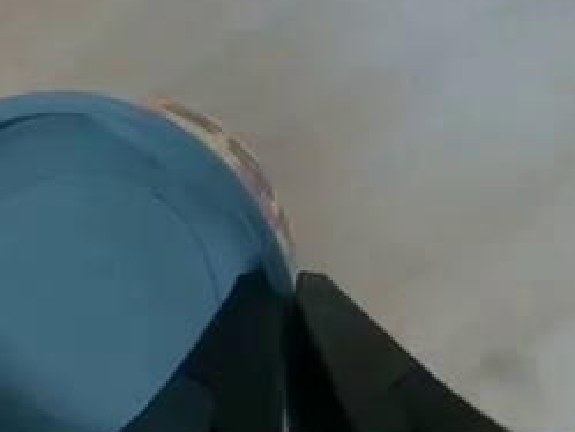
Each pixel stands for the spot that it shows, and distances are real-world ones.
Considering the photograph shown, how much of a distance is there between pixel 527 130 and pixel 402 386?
4.19 inches

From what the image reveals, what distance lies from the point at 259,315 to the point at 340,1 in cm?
9.5

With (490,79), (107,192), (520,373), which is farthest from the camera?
(520,373)

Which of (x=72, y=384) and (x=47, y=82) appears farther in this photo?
(x=47, y=82)

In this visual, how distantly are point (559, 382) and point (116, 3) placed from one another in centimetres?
15.7

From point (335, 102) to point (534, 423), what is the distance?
114mm

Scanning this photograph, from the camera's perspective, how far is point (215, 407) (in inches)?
2.65

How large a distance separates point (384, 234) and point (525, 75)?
4.5 centimetres

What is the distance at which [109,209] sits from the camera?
4.32 inches

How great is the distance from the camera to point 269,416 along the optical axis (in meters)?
0.067

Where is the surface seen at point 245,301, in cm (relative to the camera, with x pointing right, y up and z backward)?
(-0.5, -1.1, -9.4)

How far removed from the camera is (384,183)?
0.553 ft

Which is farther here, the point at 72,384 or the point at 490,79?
the point at 490,79

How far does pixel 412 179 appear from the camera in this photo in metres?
0.168

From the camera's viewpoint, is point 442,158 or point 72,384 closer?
point 72,384

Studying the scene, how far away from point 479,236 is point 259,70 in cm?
6.0

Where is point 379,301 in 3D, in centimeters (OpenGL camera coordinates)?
(2.0, -1.9, -17.2)

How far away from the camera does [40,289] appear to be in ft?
0.366

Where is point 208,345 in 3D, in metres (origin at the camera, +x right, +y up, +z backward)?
(-0.009, -0.014, -0.081)

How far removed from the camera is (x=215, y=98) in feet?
0.548

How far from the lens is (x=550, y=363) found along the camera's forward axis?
0.718 feet

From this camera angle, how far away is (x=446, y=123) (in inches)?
6.56

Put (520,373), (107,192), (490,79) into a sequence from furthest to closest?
(520,373)
(490,79)
(107,192)
